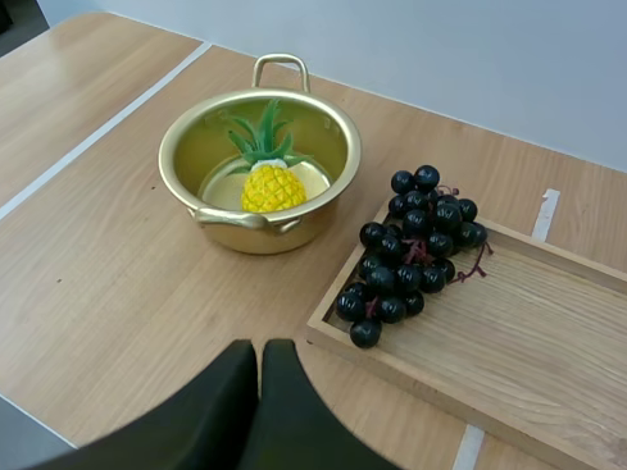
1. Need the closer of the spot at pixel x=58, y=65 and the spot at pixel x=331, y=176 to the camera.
the spot at pixel x=331, y=176
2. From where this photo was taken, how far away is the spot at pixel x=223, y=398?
about 3.3 inches
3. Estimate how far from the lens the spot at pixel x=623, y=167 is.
about 18.9 inches
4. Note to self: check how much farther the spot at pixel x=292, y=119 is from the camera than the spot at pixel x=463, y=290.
about 2.8 inches
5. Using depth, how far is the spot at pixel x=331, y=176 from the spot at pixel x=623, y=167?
about 11.5 inches
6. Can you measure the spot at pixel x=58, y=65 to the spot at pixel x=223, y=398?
about 25.9 inches
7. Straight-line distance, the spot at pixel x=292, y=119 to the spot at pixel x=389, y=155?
about 4.3 inches
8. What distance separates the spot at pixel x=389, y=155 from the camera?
about 19.8 inches
